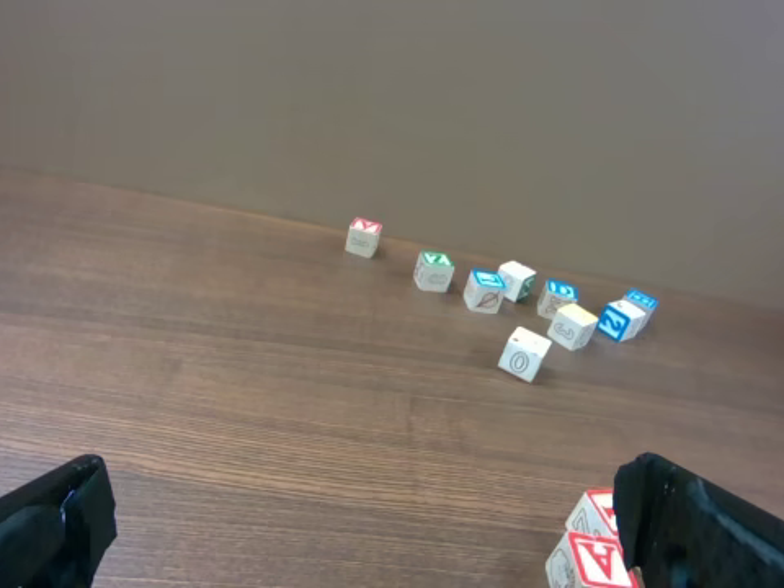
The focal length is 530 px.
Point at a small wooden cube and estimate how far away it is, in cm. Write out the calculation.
Position in the image: (526, 348)
Opposite edges: (513, 374), (533, 333)
Apparent span = √((533 − 513)² + (374 − 333)²) = 46 px
Real span ≈ 3.8 cm
Distance from the camera = focal length × real span ÷ apparent span = 530 × 3.8 ÷ 46 = 43.8 cm
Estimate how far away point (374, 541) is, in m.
0.28
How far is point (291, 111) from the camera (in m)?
0.57
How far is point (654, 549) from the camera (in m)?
0.09
